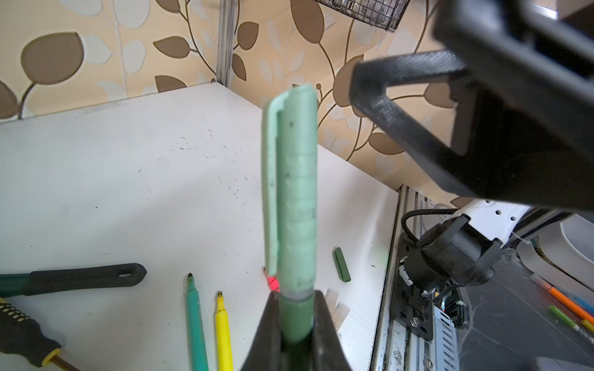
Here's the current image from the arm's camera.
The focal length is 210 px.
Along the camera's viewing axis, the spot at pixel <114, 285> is 10 in out.
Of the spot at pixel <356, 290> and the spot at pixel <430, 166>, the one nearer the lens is the spot at pixel <430, 166>.
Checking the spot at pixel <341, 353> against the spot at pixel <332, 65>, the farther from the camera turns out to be the spot at pixel <332, 65>.
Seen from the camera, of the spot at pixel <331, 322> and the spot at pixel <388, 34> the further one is the spot at pixel <388, 34>.
